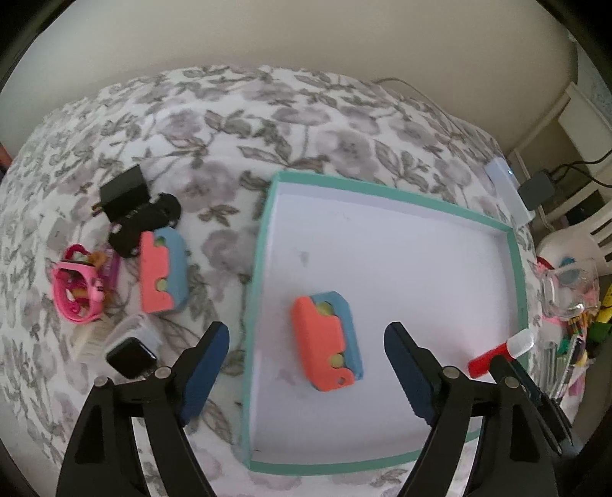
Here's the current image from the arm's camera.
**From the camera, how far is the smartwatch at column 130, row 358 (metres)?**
0.116 metres

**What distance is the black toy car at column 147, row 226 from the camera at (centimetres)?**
16.5 centimetres

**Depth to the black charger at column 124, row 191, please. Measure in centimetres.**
15.7 centimetres

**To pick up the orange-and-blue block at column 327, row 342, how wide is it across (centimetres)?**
4.1 centimetres

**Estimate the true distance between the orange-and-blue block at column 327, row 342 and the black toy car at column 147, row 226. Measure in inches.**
6.7 inches

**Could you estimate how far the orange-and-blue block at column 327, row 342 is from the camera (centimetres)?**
14.9 centimetres

